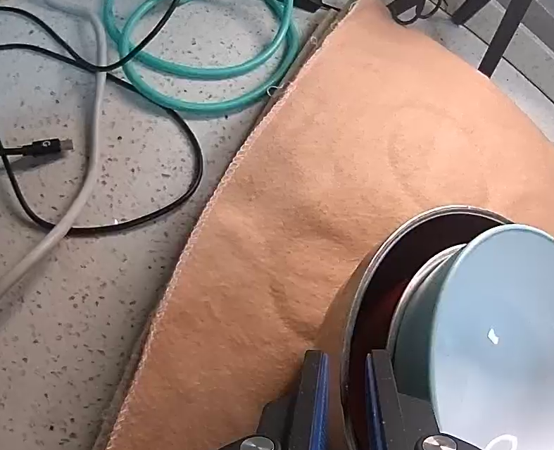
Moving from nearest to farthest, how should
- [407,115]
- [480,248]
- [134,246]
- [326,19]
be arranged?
[480,248]
[134,246]
[407,115]
[326,19]

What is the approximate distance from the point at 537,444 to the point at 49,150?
0.876 ft

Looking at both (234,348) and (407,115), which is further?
(407,115)

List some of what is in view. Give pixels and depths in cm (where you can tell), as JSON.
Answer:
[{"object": "steel bowl", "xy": [355, 319]}, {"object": "teal hose", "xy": [200, 30], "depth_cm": 28.8}, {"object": "pale blue bowl", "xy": [524, 340]}]

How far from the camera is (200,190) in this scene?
9.50 inches

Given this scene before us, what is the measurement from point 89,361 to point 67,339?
0.015 metres

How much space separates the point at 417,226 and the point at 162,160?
0.153 metres

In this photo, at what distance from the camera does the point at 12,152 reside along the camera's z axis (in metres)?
0.198

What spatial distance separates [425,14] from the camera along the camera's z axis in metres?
0.392

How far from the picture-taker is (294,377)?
0.615 ft

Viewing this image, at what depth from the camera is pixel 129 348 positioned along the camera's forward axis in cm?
19.7

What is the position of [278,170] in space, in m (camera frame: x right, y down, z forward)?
(0.000, -0.028, 0.218)

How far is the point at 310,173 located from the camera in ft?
0.743

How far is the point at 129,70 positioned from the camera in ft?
0.792

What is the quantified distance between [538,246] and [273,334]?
12.0 centimetres

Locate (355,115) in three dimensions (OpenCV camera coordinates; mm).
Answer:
(46, -67, 255)

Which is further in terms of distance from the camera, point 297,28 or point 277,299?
point 297,28

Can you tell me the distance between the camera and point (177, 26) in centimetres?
28.1
